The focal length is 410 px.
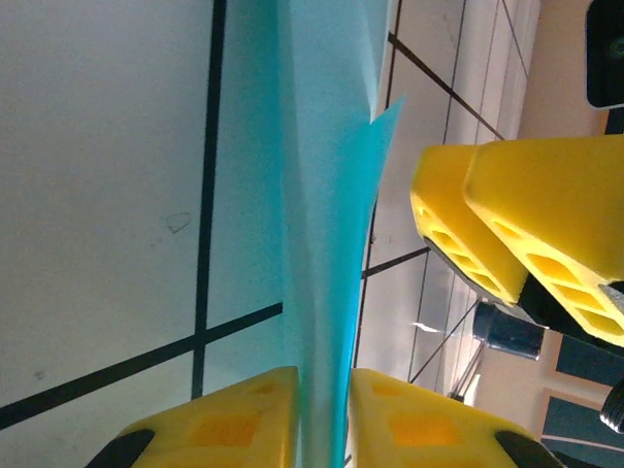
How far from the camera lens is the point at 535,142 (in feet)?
0.30

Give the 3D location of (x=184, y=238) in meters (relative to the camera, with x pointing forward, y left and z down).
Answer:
(0.091, 0.029, 0.001)

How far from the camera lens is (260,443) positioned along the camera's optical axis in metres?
0.06

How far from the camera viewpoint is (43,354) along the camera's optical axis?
0.07 metres

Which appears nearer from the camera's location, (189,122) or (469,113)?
(189,122)

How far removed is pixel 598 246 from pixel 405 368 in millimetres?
210

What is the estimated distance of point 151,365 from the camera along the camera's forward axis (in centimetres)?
8.9

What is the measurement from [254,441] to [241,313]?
0.05 meters

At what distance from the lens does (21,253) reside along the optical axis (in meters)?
0.06

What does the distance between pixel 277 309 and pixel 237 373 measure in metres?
0.02

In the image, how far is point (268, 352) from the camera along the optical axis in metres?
0.13

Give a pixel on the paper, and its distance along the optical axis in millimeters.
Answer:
(324, 195), 123 millimeters

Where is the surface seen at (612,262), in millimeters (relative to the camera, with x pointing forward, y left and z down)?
(82, -62, 6)

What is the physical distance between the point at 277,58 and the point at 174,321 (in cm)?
7.2

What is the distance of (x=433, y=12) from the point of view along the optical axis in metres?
0.20

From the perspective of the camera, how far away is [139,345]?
0.09 meters

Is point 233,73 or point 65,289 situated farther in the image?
point 233,73
